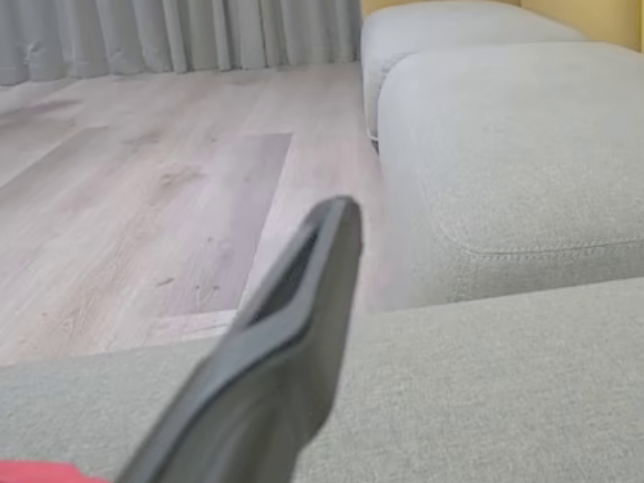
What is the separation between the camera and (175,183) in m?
2.058

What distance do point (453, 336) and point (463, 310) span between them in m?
0.044

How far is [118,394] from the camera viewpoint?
0.428 meters

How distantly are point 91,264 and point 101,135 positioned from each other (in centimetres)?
113.1

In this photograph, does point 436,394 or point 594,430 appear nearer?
point 594,430

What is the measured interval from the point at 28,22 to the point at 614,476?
12.592 ft

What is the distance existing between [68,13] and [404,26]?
6.949 ft

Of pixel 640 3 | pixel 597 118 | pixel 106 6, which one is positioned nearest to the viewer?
pixel 597 118

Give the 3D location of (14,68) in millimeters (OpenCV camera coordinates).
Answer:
(-1377, -807, 3758)

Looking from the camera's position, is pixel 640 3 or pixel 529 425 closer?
pixel 529 425

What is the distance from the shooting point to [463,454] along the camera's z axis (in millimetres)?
319

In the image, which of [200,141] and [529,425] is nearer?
[529,425]

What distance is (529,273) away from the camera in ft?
2.031

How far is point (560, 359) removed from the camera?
378 mm

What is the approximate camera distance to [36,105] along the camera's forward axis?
324.5 centimetres

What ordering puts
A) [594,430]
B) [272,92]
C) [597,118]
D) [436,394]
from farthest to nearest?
[272,92]
[597,118]
[436,394]
[594,430]

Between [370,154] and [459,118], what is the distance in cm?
116.1

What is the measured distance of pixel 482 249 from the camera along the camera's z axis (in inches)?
25.30

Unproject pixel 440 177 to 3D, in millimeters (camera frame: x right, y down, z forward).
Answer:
(127, -69, 803)

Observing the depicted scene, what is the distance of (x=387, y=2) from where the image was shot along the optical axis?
2.784 m

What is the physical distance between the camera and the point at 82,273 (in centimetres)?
156.5

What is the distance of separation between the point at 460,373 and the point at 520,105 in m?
0.661

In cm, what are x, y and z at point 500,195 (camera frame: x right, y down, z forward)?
(16.8, -4.3, 70.1)
